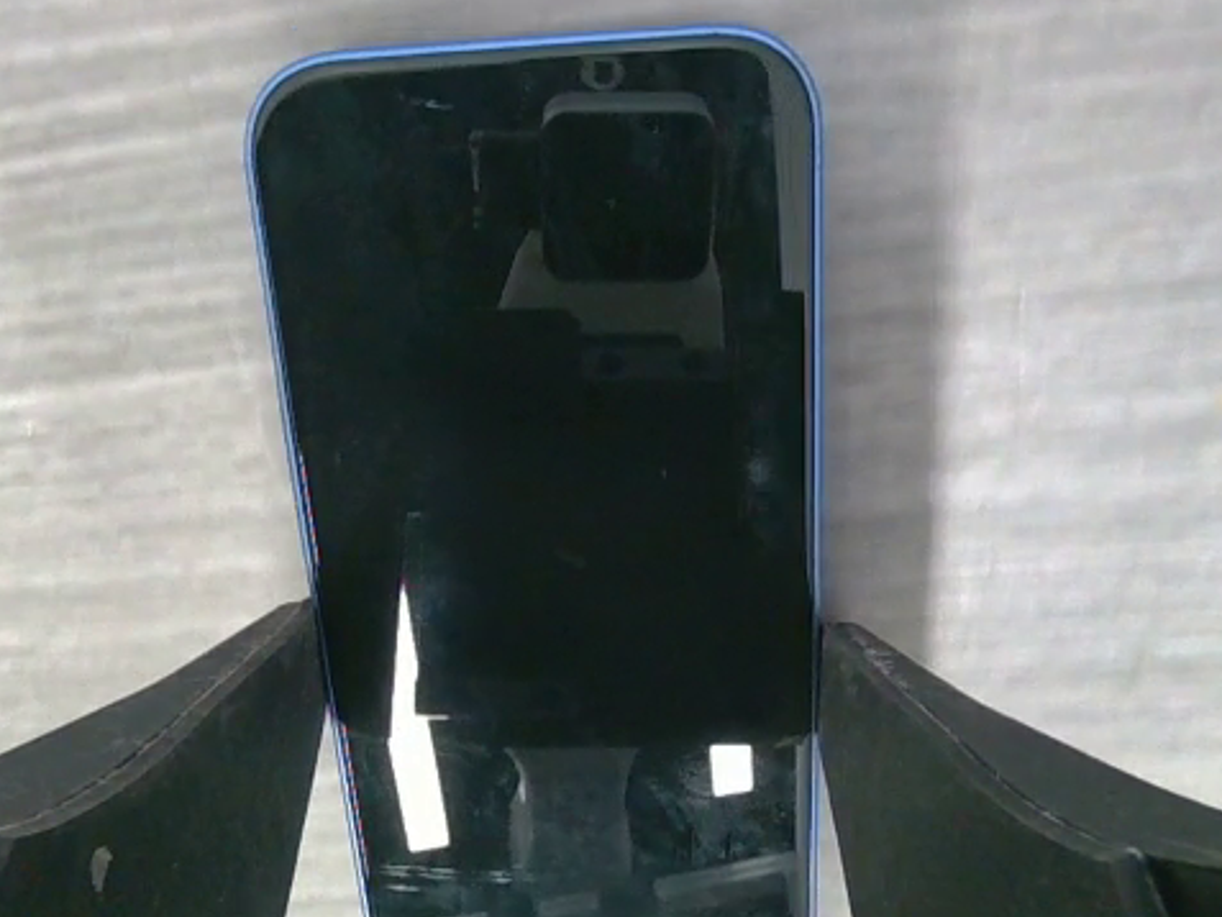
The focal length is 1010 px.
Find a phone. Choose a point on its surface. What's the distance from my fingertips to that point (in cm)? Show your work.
Where the fingertips would meet: pixel (569, 642), depth ≈ 14.9 cm
Phone: pixel (541, 247), depth ≈ 12.5 cm
Forward = object depth − fingertip depth = 12.5 − 14.9 = -2.4 cm
Right of the fingertips ≈ -0.3 cm
Down from the fingertips ≈ -5.2 cm
Total distance = √(forward² + right² + down²) = √((-2.4)² + (-0.3)² + (-5.2)²) = 5.7 cm
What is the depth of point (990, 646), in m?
0.148
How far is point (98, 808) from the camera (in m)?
0.078
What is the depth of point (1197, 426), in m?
0.134
